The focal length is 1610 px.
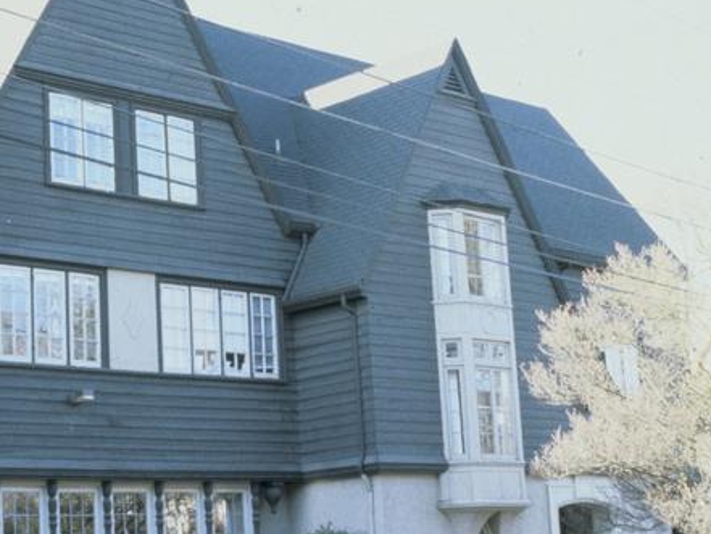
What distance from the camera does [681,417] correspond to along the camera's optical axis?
2632cm

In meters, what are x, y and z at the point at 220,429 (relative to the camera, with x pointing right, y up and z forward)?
(-2.28, -2.74, 27.05)

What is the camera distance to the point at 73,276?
25.6 meters

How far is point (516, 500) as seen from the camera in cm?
2883

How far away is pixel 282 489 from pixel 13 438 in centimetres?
588

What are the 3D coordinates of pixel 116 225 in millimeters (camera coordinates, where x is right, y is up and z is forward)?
(-3900, 685, 26212)

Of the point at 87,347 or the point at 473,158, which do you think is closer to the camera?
the point at 87,347

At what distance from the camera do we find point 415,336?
28.4 meters

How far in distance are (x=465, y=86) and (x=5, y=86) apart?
31.1 ft

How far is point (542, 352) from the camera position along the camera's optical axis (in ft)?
99.4

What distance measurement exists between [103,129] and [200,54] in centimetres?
255

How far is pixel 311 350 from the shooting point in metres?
28.4

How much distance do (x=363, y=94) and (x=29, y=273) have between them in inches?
349

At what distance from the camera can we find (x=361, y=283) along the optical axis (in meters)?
27.5

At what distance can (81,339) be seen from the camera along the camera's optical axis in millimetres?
25490

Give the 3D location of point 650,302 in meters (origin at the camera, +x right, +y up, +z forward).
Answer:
(5.05, -0.61, 27.65)

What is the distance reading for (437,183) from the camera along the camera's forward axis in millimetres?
29583

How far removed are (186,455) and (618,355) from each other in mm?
7791

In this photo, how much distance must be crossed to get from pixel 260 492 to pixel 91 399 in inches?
163
